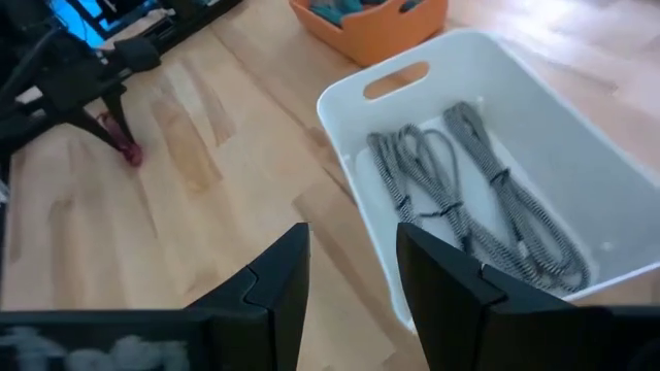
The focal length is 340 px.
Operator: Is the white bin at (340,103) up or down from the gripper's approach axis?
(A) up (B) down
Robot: (A)
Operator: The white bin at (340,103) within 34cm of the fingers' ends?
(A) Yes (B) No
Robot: (A)
